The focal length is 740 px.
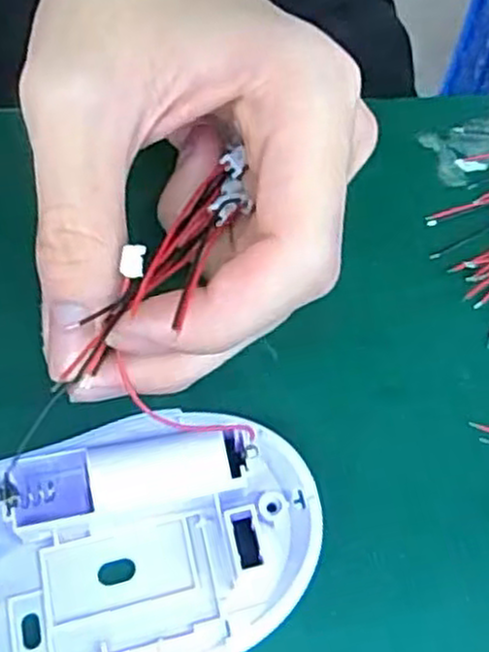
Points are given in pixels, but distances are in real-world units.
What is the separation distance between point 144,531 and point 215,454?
0.028m

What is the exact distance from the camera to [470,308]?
0.213 meters

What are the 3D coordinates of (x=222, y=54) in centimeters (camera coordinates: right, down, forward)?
(-0.4, -5.8, 16.0)

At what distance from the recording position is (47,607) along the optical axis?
17.3cm

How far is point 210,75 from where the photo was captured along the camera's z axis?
16.3 centimetres

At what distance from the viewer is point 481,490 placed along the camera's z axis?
0.189 meters

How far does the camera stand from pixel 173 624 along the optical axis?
6.76 inches

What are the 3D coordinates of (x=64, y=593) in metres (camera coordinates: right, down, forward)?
(-0.041, 0.062, 0.175)

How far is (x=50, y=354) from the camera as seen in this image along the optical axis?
17.1 centimetres

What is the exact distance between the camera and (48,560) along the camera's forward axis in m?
0.178

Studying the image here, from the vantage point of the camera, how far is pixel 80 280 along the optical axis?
0.165 m

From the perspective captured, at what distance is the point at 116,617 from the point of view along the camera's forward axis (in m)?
0.172

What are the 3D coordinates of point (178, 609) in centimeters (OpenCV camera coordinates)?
(-1.5, 6.6, 17.3)
